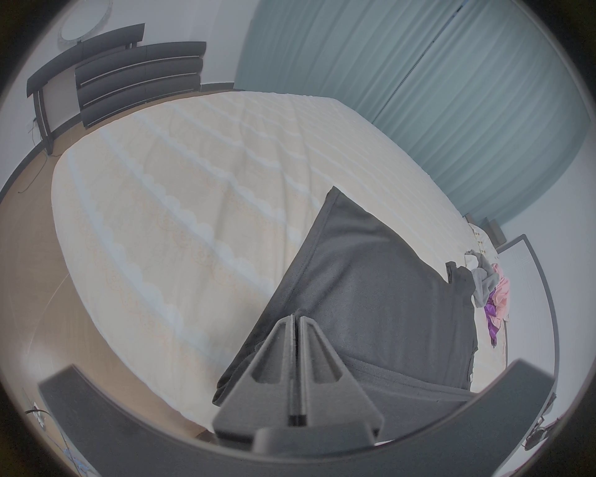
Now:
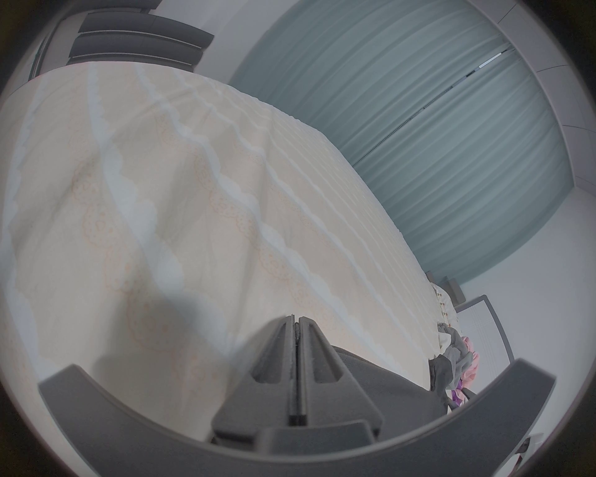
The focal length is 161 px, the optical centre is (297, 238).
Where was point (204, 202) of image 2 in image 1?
[287, 161]
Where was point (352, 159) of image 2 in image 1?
[370, 116]
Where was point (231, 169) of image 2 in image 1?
[290, 147]
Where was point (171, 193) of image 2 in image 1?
[276, 159]
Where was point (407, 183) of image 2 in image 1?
[427, 128]
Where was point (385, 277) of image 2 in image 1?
[392, 196]
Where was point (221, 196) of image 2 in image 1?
[291, 158]
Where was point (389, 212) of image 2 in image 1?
[416, 159]
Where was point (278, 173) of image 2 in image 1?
[310, 145]
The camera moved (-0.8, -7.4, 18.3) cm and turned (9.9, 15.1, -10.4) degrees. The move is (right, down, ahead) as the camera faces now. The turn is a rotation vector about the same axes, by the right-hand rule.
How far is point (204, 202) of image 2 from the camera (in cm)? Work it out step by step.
Match in image 1: (287, 161)
Lens distortion: too large to triangulate
Depth ≈ 9.8 cm
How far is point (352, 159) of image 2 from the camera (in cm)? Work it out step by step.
Match in image 1: (370, 116)
Lens distortion: too large to triangulate
Depth ≈ 122.8 cm
